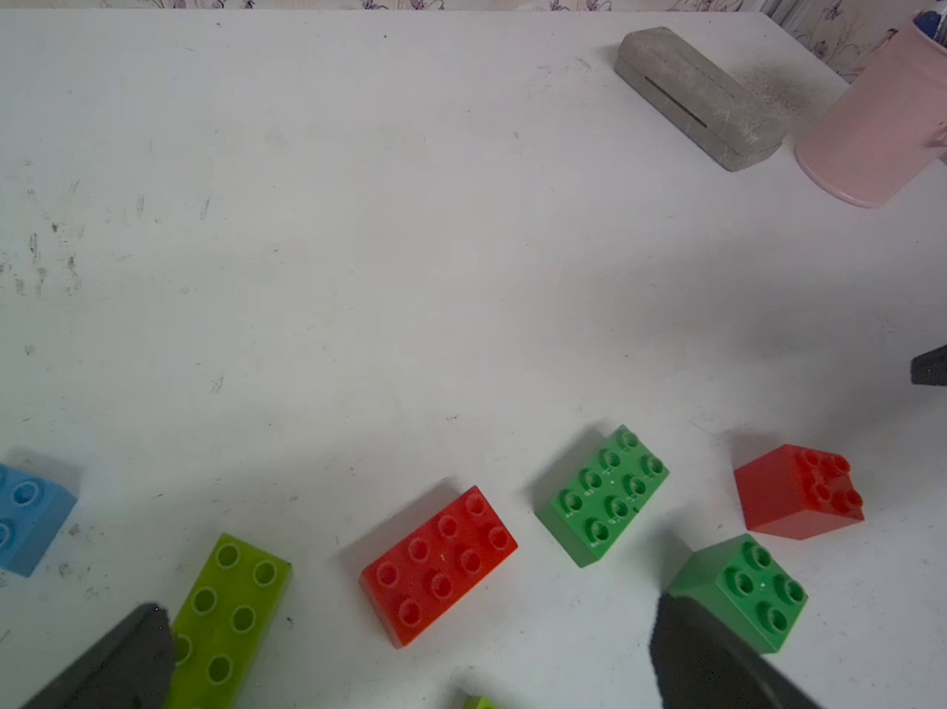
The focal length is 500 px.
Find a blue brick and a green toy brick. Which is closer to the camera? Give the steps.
Blue brick: at (10, 509), depth ~ 19.1 cm
Green toy brick: at (595, 506), depth ~ 23.5 cm
Comparison: 19.1 < 23.5
Closer: blue brick
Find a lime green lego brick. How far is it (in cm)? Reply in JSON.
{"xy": [227, 614], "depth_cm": 18.5}
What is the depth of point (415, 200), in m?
0.349
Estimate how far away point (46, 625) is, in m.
0.190
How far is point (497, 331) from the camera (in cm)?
30.2
